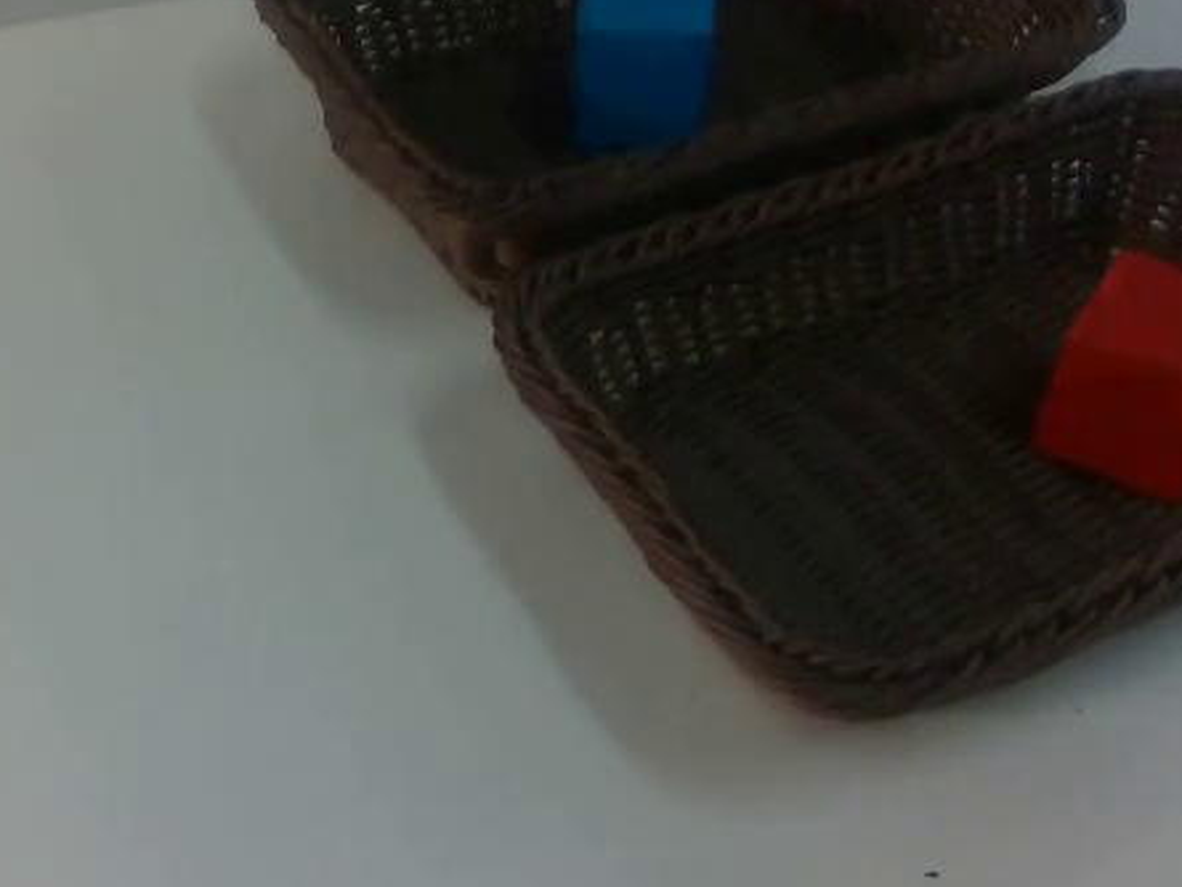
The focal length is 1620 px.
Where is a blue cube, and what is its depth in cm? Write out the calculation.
Position in the image: (644, 49)
Endpoints: (575, 54), (713, 59)
Apparent size = sqrt((713 - 575)^2 + (59 - 54)^2) = 138 px
Real size: about 5.0 cm
Depth = focal length * real size / apparent size = 1620 * 5.0 / 138 = 58.7 cm
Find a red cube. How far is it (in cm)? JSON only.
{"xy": [1122, 375], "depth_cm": 49.2}
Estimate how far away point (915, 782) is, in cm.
46.5
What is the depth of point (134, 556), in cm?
52.5
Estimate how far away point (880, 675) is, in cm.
41.1
